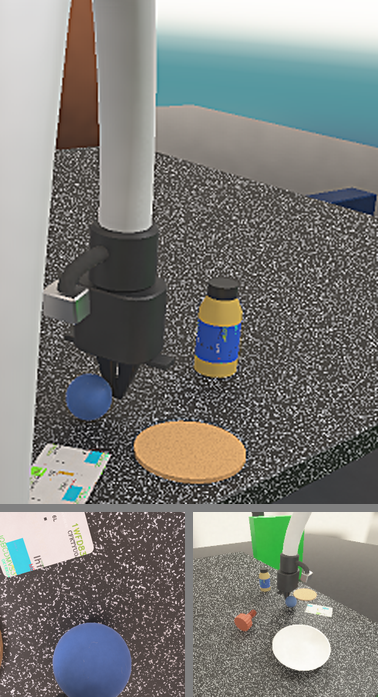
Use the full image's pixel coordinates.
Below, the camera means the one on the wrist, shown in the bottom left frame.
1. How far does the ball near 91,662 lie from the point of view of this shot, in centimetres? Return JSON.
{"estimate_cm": 7.6}
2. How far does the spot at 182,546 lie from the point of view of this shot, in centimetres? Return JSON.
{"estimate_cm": 10.7}
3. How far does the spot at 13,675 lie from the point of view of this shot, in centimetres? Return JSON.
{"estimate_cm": 11.6}
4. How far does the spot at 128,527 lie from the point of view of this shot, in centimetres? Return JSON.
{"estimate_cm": 10.4}
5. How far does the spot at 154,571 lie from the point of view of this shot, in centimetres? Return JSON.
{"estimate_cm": 10.9}
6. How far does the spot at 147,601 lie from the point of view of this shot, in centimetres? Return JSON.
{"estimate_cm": 11.2}
